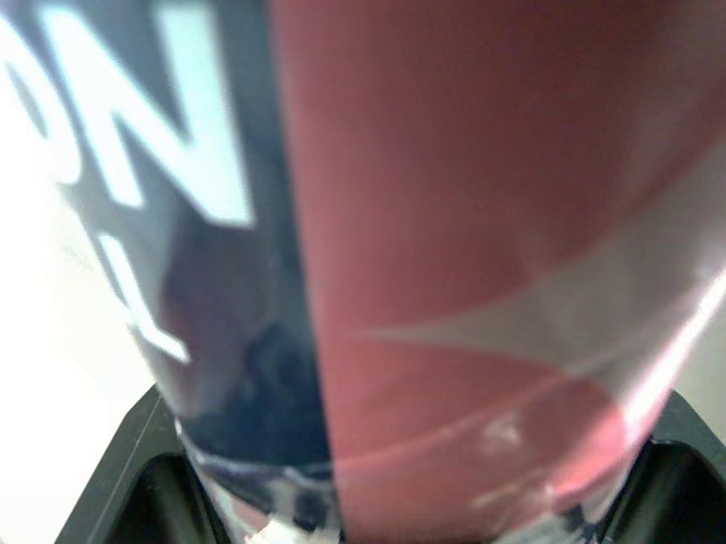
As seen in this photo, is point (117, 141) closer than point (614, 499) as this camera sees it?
Yes

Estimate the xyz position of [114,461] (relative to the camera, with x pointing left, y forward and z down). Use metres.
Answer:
(0.035, 0.061, 0.026)

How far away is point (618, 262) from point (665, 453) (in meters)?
0.031

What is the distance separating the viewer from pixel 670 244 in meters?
0.061

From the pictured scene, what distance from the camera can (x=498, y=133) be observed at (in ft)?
0.138

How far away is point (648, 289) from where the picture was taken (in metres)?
0.061

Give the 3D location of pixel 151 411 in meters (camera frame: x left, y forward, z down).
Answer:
(0.033, 0.068, 0.021)

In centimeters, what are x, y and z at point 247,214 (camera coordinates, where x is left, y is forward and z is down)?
(1.2, 4.5, -0.6)

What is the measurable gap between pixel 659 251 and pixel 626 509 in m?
0.040

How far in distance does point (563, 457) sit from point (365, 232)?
40 millimetres

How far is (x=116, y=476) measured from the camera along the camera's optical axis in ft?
0.195

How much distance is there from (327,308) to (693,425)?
0.058 metres

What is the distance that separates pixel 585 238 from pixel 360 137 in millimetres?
29

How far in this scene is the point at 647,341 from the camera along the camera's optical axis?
0.216ft

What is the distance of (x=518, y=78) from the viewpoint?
0.041 meters

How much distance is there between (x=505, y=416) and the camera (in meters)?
0.053

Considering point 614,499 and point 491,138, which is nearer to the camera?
point 491,138

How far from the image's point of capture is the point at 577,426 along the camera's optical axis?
57mm

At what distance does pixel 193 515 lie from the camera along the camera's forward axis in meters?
0.067
